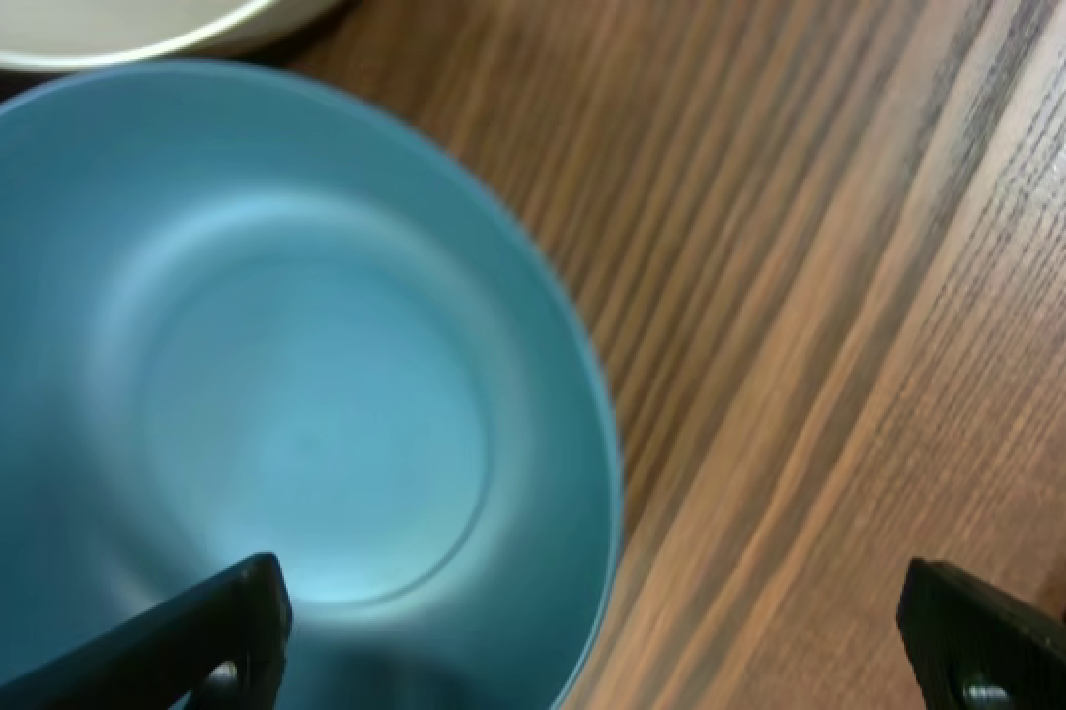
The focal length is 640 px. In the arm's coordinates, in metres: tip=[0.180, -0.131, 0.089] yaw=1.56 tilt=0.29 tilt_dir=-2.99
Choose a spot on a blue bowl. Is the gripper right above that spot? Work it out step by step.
Blue bowl: at (293, 383)
Where the gripper would land: (627, 420)
Gap right in the image ≈ -0.104 m
Gap up in the image ≈ 0.009 m
Image right, in the arm's axes = (cos(yaw), sin(yaw)) = (cos(1.56), sin(1.56)) = (0.011, 1.000)
Image up, in the arm's axes = (-sin(yaw), cos(yaw)) = (-1.000, 0.011)
Move = gap right · image right + gap up · image up = -0.104 · (0.011, 1.000) + 0.009 · (-1.000, 0.011) = (-0.010, -0.104) m
Target = tip + move = (0.180, -0.131) + (-0.010, -0.104) = (0.170, -0.235) m
Distance to move = √((-0.010)² + (-0.104)²) = 0.104 m
Lined up (within 0.02 m)? 0.104 ≥ 0.02, so no
